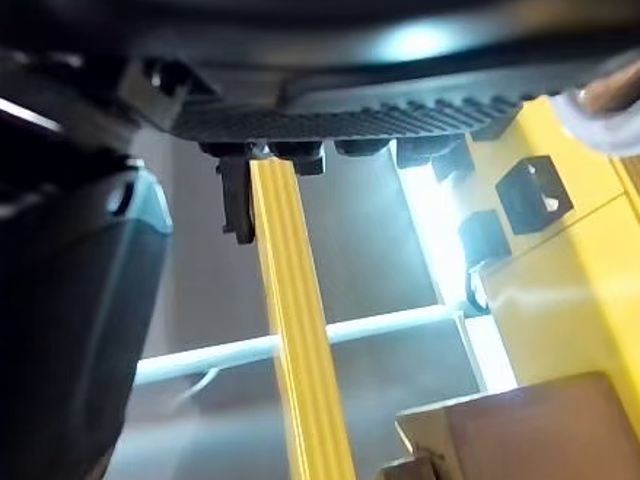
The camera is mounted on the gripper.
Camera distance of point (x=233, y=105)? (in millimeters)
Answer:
71 mm
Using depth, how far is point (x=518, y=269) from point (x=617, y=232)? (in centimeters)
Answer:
24.9 cm
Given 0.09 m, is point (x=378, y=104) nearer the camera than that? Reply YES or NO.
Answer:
YES
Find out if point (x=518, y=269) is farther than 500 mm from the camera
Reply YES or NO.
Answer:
YES
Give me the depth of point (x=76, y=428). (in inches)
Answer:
2.5 in
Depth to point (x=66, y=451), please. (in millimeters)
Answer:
62 mm
